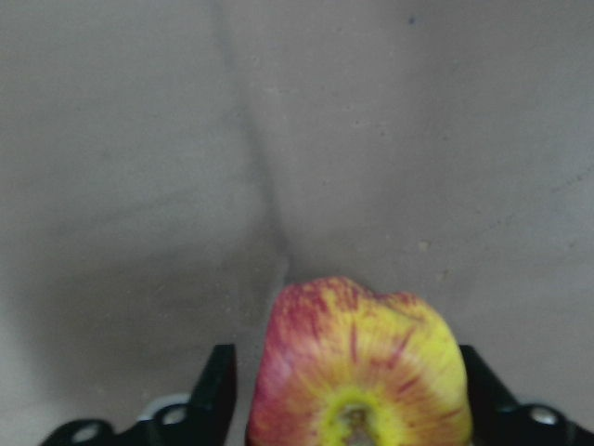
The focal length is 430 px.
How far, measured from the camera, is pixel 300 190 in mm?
156

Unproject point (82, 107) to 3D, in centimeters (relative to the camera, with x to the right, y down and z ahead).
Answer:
(-7.6, -3.9, 14.8)

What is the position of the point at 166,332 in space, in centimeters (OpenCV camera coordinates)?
(-5.4, 4.2, 16.7)

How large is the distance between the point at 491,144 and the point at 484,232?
3.2cm

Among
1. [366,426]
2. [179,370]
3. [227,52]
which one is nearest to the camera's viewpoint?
[366,426]

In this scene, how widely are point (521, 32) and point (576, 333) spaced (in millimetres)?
117

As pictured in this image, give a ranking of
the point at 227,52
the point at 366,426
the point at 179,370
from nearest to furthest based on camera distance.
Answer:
the point at 366,426 → the point at 227,52 → the point at 179,370

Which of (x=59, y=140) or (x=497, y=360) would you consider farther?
(x=497, y=360)

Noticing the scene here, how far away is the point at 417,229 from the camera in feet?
0.527

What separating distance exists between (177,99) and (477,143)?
0.106 metres

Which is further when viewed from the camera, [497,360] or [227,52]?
[497,360]

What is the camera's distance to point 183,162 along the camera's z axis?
153 mm

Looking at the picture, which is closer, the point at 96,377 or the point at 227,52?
the point at 227,52

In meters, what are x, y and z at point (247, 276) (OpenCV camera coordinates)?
(-0.022, 0.020, 0.163)

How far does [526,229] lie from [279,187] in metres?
0.093

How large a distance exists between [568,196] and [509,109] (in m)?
0.040

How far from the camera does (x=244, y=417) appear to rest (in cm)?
17.6

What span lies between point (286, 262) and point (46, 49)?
109 millimetres

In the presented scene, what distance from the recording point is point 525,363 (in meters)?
0.175

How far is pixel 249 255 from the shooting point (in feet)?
0.529

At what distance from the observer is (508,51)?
0.483 ft

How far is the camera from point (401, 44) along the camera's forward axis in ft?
0.478

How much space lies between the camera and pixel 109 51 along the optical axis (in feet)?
0.472
